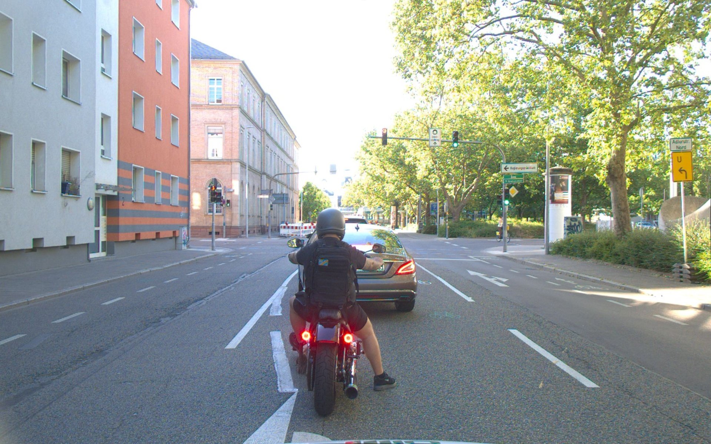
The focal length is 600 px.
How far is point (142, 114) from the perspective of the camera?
2444cm

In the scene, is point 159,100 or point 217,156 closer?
point 159,100

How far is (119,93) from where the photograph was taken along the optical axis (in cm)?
2190

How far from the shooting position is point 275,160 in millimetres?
69751

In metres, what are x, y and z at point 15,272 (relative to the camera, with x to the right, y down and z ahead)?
(-8.85, 1.33, 15.31)

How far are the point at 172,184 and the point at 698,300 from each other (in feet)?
78.2

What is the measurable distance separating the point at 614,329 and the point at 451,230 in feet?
154

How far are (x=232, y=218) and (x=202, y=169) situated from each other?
14.6ft

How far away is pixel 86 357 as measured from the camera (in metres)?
6.90

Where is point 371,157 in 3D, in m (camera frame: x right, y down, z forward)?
(1.35, -7.24, 74.58)

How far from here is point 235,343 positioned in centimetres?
750

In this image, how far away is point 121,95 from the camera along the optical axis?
72.0 feet

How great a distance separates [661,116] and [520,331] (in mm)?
15566

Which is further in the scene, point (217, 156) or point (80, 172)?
point (217, 156)

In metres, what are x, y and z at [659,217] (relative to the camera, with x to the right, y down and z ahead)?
(9.17, -0.04, 18.36)

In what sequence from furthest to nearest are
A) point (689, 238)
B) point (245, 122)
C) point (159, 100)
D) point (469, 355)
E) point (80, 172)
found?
point (245, 122)
point (159, 100)
point (80, 172)
point (689, 238)
point (469, 355)

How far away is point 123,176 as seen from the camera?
22.2 meters

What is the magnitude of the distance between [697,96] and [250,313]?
16071 mm

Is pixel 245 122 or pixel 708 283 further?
pixel 245 122

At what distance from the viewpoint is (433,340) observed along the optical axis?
7682mm

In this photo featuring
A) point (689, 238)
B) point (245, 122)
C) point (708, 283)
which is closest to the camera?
point (708, 283)

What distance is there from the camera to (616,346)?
7552mm

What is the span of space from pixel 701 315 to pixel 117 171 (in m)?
19.0
